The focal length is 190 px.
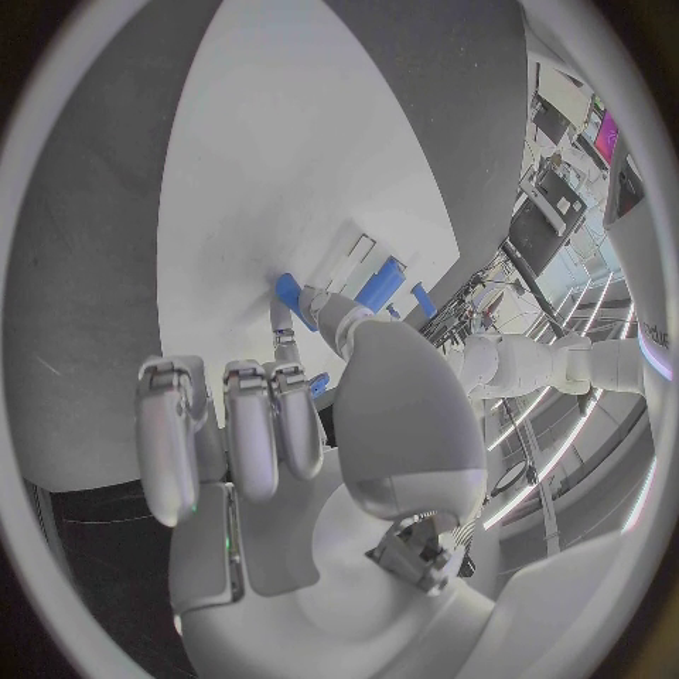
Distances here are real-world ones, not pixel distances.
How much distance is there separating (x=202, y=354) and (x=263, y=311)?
2.33 inches

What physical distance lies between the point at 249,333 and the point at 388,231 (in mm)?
137

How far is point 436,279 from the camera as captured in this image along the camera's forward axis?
11.87 inches

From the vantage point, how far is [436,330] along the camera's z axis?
2.141 feet

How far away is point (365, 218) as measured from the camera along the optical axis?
12.7 centimetres

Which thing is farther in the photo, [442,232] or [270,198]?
[442,232]

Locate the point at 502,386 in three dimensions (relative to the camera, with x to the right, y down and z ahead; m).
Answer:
(0.341, 0.077, 0.289)

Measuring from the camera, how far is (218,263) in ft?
0.31

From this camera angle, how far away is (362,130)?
79 millimetres

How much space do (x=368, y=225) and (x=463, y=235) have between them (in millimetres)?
217

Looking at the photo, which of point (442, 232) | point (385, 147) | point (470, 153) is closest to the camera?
point (385, 147)

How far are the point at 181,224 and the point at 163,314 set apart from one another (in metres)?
0.05

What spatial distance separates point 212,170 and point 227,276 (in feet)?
0.17

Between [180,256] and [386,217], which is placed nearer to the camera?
[180,256]

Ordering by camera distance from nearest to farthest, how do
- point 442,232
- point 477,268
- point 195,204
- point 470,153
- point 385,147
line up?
1. point 195,204
2. point 385,147
3. point 470,153
4. point 442,232
5. point 477,268

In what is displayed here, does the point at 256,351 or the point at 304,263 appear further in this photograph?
the point at 256,351

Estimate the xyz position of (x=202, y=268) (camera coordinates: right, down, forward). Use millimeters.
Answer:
(-73, -32, 90)

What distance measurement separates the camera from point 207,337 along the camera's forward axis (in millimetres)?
126

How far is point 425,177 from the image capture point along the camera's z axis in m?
0.12

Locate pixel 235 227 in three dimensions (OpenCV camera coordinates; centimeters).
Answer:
(-5.1, -4.7, 8.5)

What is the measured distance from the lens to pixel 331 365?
332mm

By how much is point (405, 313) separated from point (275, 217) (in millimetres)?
293

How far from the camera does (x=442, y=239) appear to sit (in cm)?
21.3
